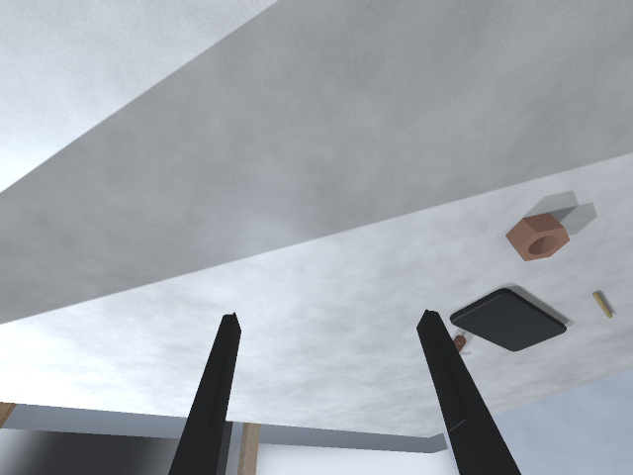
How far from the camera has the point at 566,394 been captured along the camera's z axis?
0.56 metres

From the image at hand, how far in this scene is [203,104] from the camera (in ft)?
0.48

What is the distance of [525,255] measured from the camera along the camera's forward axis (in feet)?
0.71

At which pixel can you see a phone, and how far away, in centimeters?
(507,321), 30.3 centimeters

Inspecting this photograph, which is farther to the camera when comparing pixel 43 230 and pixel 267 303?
pixel 267 303

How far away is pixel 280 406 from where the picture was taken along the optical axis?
49.3 centimetres

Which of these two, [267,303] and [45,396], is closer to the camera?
[267,303]

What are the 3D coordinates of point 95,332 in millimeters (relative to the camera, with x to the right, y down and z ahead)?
(-237, 102, 298)

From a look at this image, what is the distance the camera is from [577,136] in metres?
0.17

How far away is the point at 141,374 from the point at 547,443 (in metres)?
0.76

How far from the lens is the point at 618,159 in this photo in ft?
0.59

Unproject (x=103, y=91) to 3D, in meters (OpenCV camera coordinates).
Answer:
(-0.108, -0.074, 0.141)

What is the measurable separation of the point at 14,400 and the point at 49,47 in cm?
55.5

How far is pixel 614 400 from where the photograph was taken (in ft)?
1.63

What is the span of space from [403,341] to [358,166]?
0.25m

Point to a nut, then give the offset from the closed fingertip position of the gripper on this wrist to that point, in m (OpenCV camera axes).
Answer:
(535, 231), offset (0.152, -0.041, 0.077)

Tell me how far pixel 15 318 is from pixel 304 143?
1.104ft

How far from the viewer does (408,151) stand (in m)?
0.17

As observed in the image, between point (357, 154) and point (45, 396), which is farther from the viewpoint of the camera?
point (45, 396)
